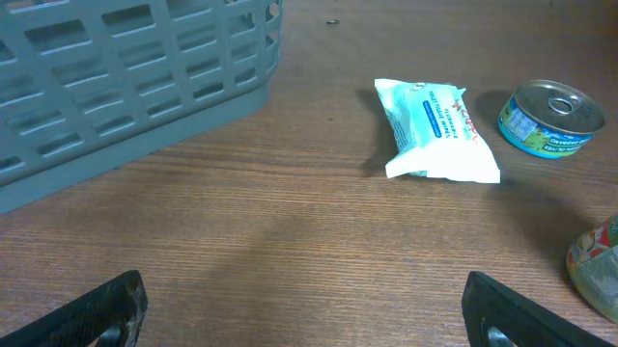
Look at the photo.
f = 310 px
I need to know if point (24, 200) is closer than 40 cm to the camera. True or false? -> true
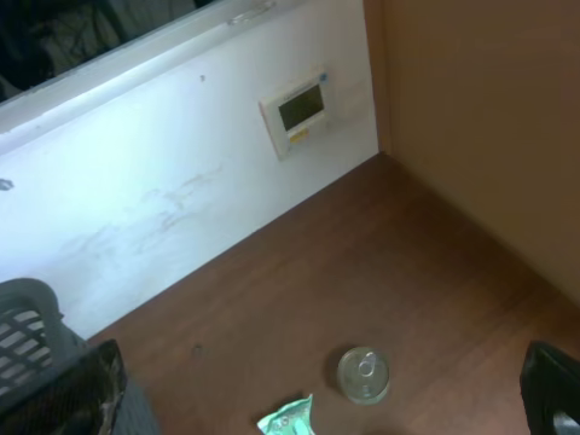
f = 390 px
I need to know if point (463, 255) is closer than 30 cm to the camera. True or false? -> false
